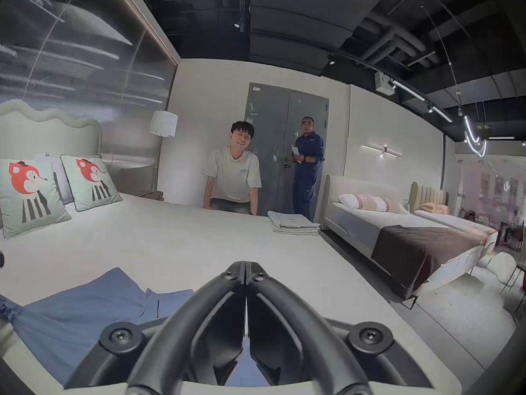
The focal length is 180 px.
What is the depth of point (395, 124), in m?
2.84
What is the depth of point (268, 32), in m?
1.85
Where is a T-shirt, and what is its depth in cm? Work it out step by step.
Position in the image: (236, 176)
Opposite edges: (202, 168), (260, 179)
Apparent size = √((260 − 202)² + (179 − 168)²) = 59 px
True size ≈ 49.5 cm
Depth = focal length × true size / apparent size = 180 × 49.5 / 59 = 151.0 cm
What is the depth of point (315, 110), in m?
2.81
